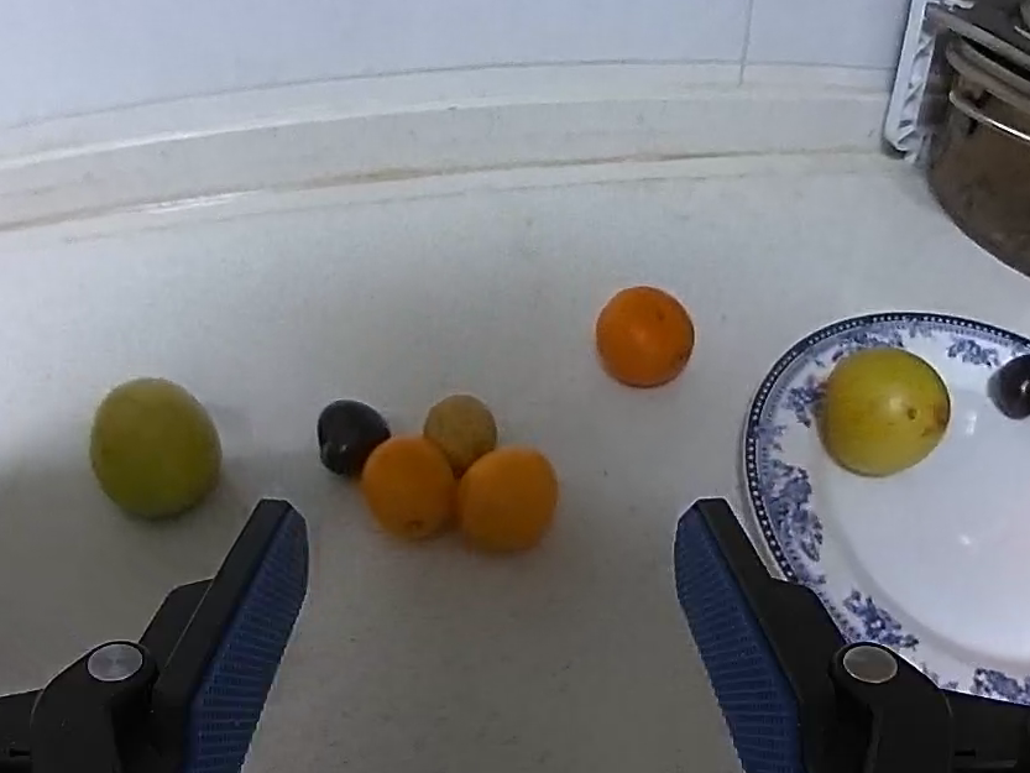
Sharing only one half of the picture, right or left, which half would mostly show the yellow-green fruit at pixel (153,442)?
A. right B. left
B
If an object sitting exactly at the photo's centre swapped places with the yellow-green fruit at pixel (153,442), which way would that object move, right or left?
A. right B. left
B
